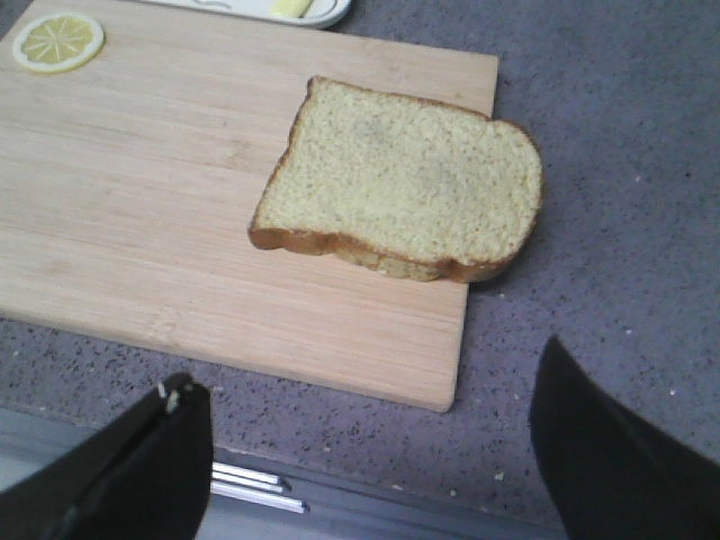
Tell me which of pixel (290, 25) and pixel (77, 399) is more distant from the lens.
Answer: Pixel (290, 25).
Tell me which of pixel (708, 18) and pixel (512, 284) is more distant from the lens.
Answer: Pixel (708, 18).
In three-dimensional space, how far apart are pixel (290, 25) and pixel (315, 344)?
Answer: Approximately 24.0 centimetres.
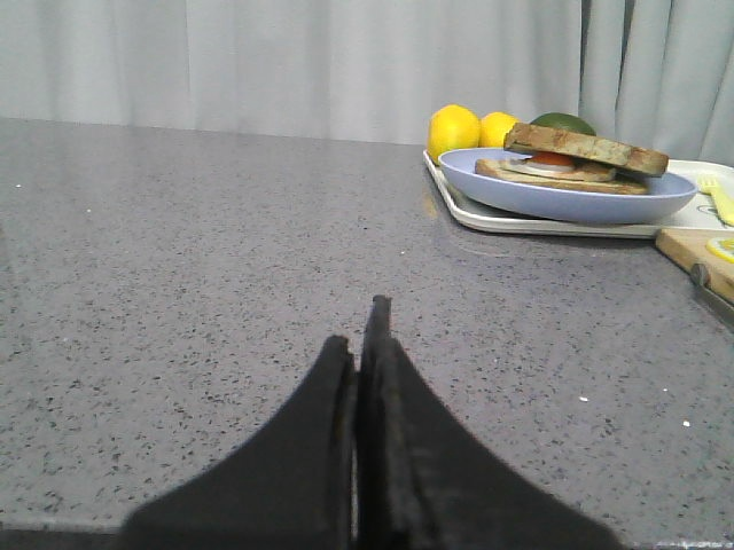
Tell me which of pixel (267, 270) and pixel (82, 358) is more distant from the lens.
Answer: Pixel (267, 270).
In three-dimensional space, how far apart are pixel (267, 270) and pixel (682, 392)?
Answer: Approximately 24.6 centimetres.
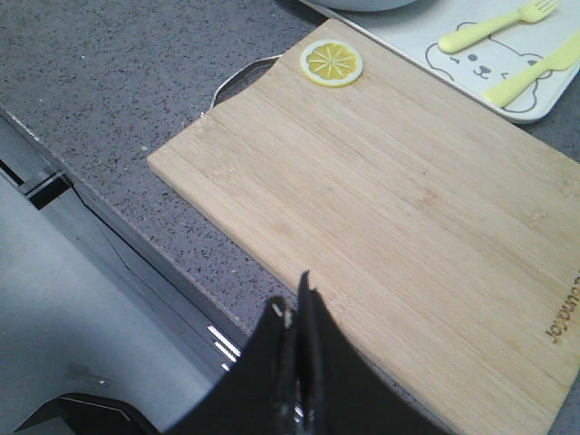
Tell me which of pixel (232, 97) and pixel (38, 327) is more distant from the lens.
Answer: Pixel (38, 327).
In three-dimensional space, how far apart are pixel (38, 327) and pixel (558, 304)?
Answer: Approximately 113.6 centimetres.
